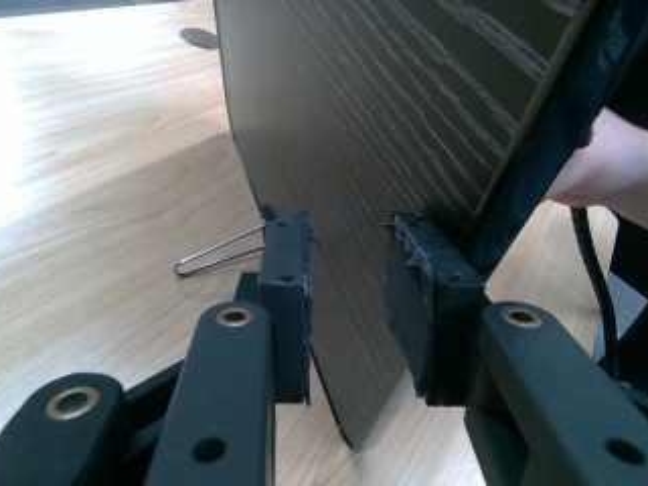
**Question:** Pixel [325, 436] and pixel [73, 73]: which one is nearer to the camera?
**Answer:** pixel [325, 436]

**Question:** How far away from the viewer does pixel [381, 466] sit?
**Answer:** 0.248m

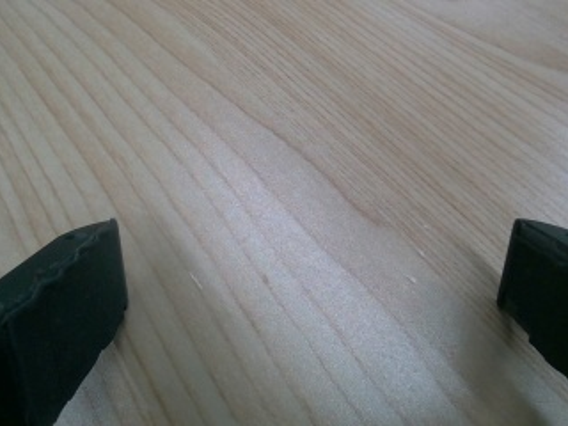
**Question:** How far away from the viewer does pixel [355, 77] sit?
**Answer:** 0.129m

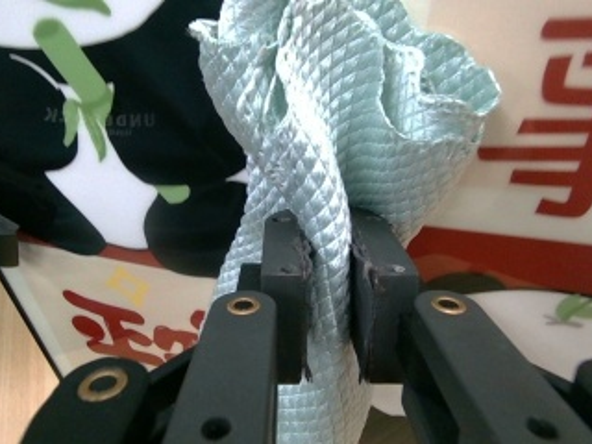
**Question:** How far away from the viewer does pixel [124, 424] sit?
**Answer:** 0.050m

